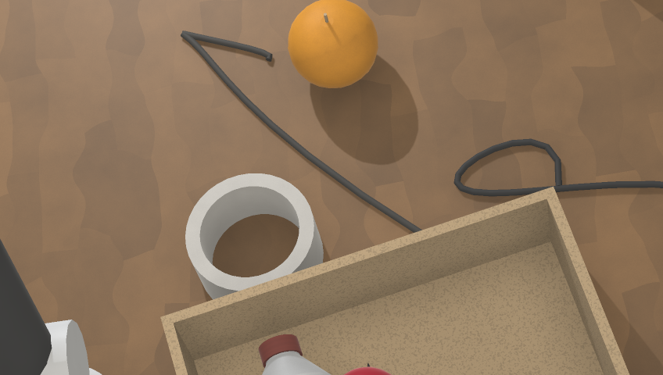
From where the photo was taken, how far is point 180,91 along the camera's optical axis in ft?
5.074

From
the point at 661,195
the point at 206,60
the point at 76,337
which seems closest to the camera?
the point at 76,337

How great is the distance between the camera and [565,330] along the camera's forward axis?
140.0 cm

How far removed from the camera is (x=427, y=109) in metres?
1.506

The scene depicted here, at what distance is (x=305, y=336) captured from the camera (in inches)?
56.23

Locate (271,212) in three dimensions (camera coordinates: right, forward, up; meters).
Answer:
(-0.047, 1.478, -0.019)

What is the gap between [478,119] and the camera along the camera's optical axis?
149.5cm

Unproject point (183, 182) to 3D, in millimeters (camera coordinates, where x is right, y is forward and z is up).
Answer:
(-118, 1507, 4)

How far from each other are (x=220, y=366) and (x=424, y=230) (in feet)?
0.625

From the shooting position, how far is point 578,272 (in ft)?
4.402

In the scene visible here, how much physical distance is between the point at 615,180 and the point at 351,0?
0.273 metres

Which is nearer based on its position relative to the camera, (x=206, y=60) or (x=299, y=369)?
(x=299, y=369)

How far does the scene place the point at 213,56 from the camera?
155.7cm

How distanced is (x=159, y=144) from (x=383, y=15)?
0.211 meters

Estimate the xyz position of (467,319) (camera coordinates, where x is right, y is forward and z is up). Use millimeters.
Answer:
(102, 1415, -99)

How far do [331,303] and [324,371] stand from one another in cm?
7.2

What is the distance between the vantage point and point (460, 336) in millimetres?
1410

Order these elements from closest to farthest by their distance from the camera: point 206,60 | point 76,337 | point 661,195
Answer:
1. point 76,337
2. point 661,195
3. point 206,60

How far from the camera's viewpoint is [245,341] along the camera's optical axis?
4.693 ft

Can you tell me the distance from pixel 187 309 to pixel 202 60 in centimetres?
26.7

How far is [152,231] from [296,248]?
0.457ft

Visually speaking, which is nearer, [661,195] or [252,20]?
[661,195]
